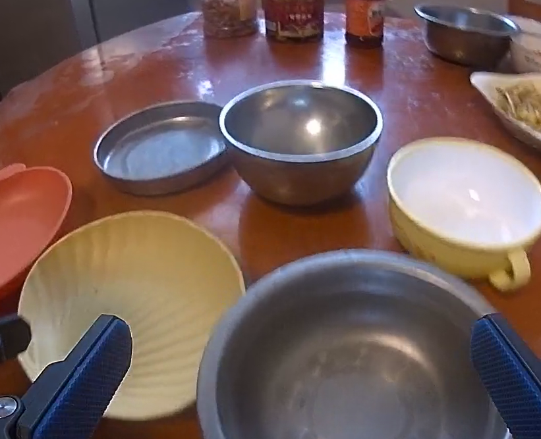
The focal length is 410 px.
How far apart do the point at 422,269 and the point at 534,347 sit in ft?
0.31

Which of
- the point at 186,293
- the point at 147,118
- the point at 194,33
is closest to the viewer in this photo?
the point at 186,293

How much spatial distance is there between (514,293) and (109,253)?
276 millimetres

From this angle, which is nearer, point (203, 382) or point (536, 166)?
point (203, 382)

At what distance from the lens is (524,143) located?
0.36 m

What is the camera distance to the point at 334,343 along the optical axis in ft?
0.70

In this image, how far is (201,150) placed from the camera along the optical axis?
37.3cm

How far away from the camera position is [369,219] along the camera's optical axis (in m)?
0.29

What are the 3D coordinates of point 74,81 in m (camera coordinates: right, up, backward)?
(-0.309, 0.208, -0.552)

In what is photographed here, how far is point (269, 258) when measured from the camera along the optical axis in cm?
27.3

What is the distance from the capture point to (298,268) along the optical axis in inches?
8.15

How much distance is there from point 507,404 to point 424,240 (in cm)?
15.2

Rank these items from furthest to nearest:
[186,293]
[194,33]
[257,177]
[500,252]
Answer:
[194,33], [257,177], [186,293], [500,252]

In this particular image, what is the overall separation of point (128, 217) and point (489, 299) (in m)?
0.25

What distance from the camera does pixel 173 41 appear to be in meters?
0.65

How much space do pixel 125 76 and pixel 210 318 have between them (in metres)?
0.45

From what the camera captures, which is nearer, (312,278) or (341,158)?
(312,278)

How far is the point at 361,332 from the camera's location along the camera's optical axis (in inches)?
8.42

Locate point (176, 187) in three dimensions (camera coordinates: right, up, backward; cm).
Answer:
(-7.6, 2.6, -32.2)

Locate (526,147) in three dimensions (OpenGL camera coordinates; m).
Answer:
(0.261, 0.072, -0.353)

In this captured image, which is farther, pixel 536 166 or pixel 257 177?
pixel 536 166

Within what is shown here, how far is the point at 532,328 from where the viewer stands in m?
0.21

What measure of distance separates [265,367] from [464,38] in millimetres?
508
